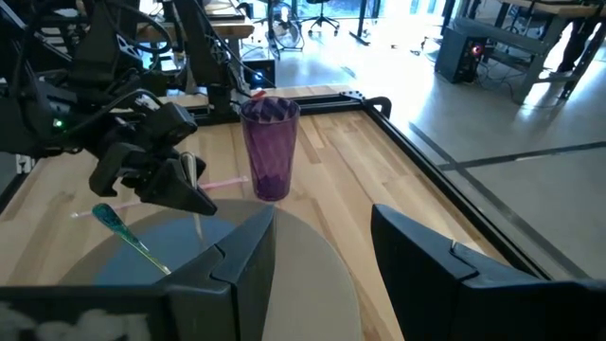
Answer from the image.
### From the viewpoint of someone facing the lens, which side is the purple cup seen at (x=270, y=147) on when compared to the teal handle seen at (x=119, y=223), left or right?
left

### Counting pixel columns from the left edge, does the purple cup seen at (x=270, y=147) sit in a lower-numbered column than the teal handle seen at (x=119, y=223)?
no

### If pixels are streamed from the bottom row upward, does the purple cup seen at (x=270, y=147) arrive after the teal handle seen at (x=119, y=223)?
yes

